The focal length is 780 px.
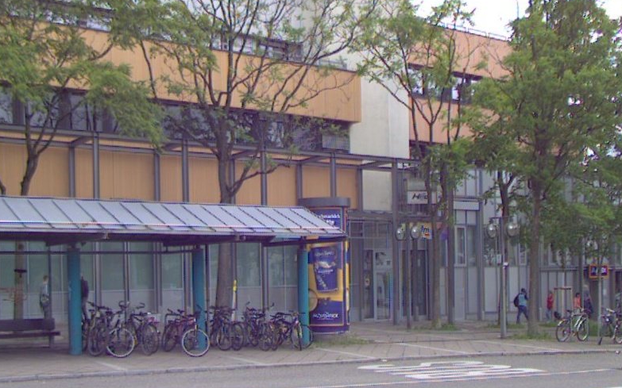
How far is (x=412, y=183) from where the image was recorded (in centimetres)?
3394

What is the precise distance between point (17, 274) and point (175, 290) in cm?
916

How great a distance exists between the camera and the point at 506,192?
3482 centimetres

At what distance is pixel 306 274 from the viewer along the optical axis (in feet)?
75.8

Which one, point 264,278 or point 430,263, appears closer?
point 264,278

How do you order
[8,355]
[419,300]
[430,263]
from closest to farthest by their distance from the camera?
[8,355] → [430,263] → [419,300]

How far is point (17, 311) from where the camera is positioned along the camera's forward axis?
69.3 feet

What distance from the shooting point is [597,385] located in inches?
525

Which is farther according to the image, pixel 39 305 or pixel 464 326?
pixel 464 326

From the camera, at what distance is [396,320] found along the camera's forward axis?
1213 inches

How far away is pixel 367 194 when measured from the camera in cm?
3704

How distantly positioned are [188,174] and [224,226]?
497 inches

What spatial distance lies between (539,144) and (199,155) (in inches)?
497

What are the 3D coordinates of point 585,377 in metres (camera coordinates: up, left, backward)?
(-3.31, -5.12, -14.81)

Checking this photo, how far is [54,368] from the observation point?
14359 mm

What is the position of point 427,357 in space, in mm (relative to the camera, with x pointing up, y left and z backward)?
(-3785, -2784, -18750)

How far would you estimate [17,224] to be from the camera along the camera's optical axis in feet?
50.5

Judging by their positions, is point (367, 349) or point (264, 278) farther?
point (264, 278)

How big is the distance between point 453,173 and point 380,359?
51.1ft

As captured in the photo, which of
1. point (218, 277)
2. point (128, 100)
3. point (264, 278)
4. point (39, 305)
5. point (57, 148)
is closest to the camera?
point (128, 100)

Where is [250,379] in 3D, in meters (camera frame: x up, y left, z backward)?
(-3.24, 1.10, -13.94)

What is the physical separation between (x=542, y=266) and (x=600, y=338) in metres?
18.6

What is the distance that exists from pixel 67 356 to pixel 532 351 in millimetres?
12127
